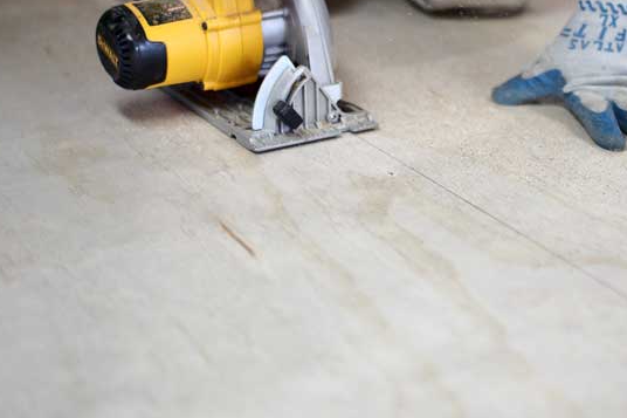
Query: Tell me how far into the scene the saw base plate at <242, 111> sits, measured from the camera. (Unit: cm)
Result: 162.8 centimeters
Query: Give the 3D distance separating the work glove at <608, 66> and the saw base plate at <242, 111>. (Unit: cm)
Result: 34.9 centimeters
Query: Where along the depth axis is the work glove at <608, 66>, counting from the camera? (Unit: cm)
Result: 164.3 centimeters
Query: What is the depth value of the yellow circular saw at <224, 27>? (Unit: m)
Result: 1.554 meters
